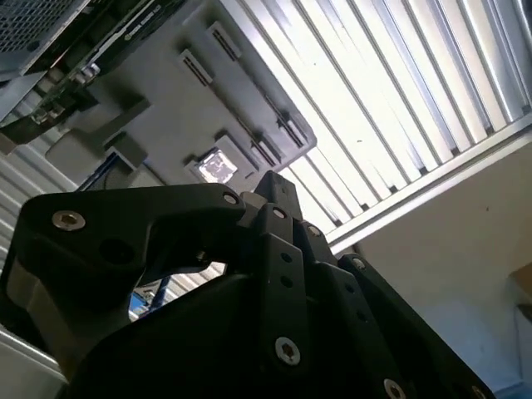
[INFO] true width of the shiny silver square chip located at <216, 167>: 1.4 inches.
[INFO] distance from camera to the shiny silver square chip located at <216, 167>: 14.5 inches.
